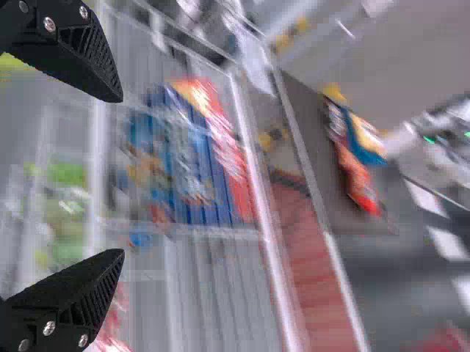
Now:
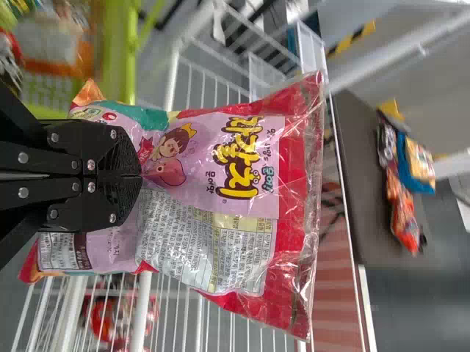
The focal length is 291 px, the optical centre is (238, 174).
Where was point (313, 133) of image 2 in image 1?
moved
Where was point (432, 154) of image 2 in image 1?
[376, 131]
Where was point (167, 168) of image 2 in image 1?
moved
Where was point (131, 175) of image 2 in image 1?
moved
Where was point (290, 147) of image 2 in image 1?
moved
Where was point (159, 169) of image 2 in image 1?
moved
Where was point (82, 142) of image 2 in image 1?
moved
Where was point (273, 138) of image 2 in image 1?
moved
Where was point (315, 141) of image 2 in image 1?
moved
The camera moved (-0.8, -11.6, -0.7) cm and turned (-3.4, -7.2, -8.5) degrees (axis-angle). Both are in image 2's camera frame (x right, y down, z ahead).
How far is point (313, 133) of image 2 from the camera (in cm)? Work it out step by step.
Same point in image 1: it moved, so can't triangulate
Depth ~ 19.7 cm
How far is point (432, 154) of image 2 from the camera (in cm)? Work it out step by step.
Same point in image 1: (376, 131)
Lens distortion: small
With the camera's turn undone = (376, 131) rotated by (3.4, 7.2, 8.5) degrees = (432, 135)
Disparity in y = 135 - 154 = -19 px
Pixels from centre = 135 - 174 = -39 px
Depth = (focal length * move down - pixels from centre * move ahead) / disparity = (291 * (-11.6) - (-39) * (-0.7)) / (-19) = (-3375.6 - 27.3) / (-19) = -3402.9 / (-19) = 179.1 cm
